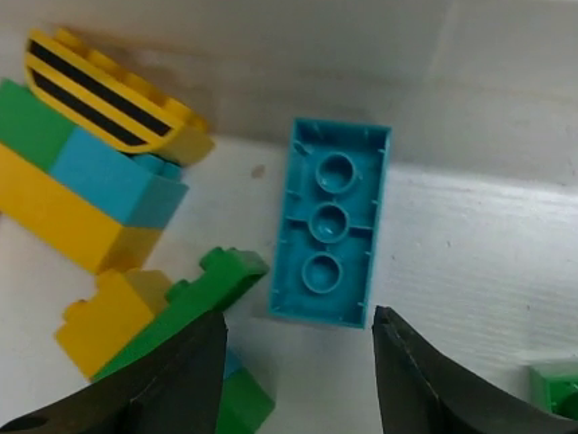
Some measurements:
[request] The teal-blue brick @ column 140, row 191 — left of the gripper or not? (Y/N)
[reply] Y
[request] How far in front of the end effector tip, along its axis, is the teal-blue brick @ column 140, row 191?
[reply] Around 42 millimeters forward.
